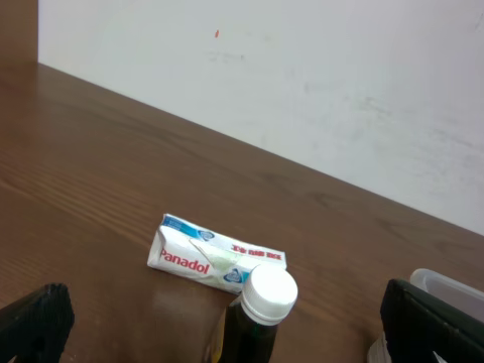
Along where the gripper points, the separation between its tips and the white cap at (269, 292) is 6.7 cm.
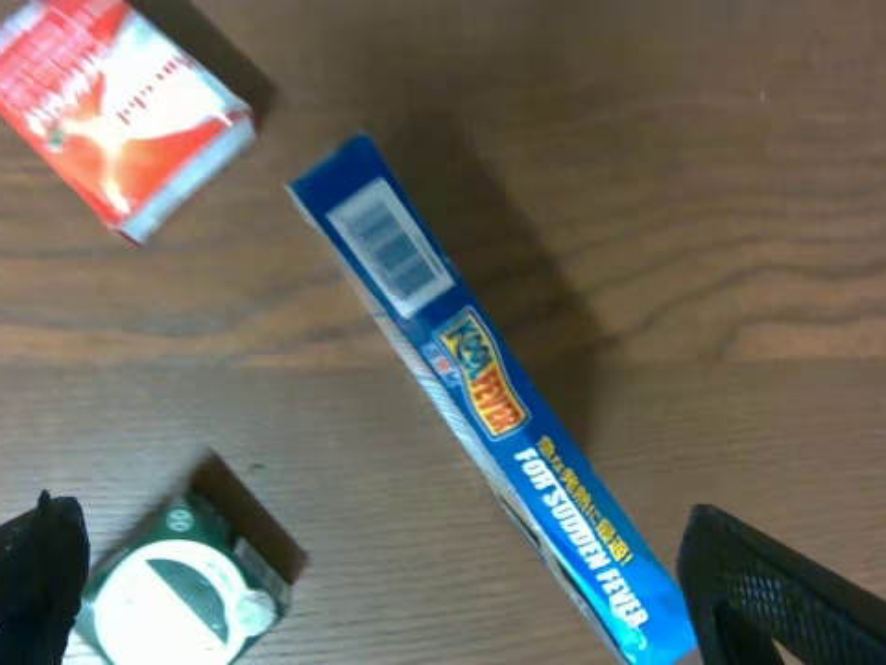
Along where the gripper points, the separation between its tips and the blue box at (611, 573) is 4.8 cm.
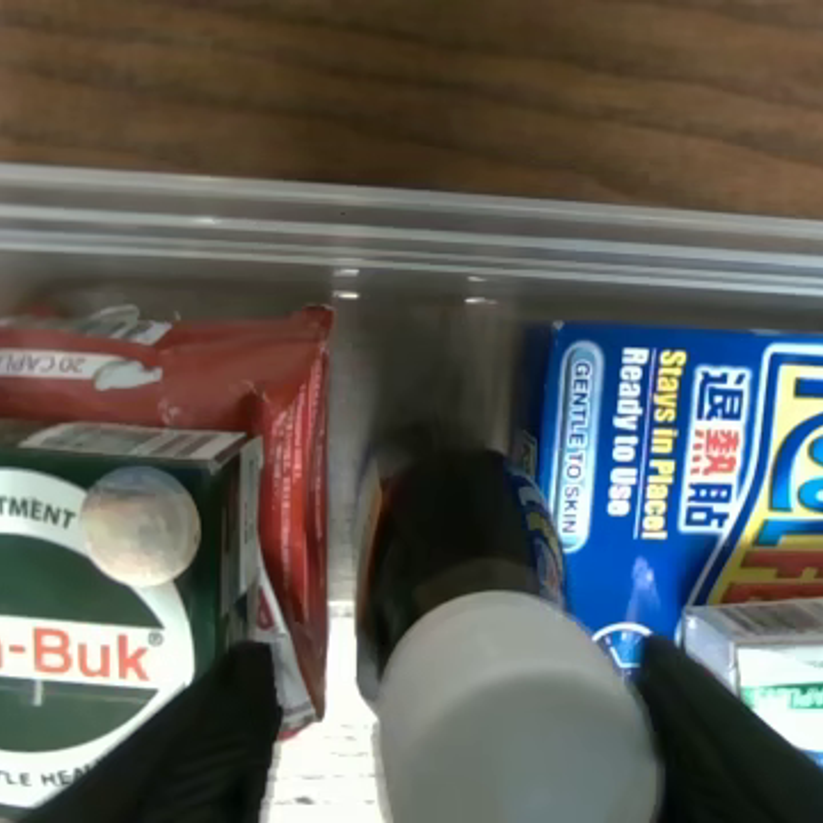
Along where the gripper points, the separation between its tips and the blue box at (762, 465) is 7.1 cm.
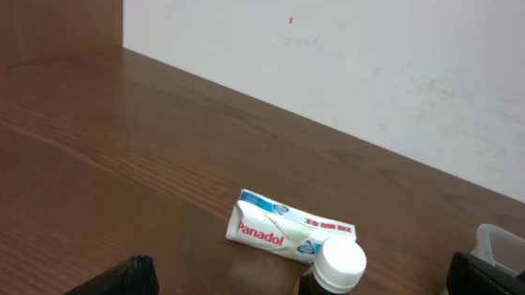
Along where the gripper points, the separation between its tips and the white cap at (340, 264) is 6.6 cm.
